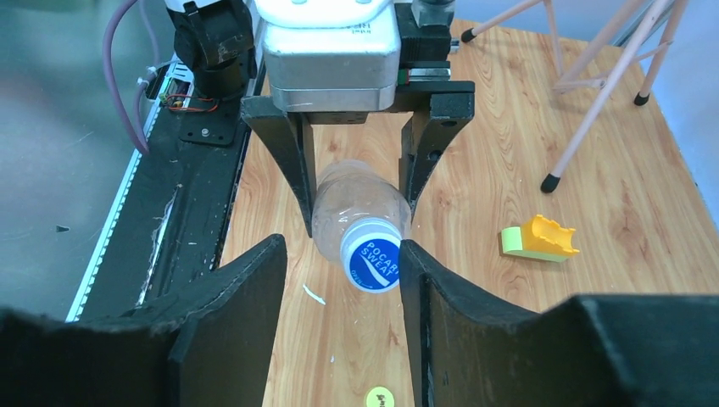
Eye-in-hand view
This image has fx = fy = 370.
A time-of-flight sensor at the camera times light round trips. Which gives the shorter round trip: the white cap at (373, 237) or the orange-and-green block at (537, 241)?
the white cap

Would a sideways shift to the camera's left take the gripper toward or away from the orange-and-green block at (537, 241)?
away from

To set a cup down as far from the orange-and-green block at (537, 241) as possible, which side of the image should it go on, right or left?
left

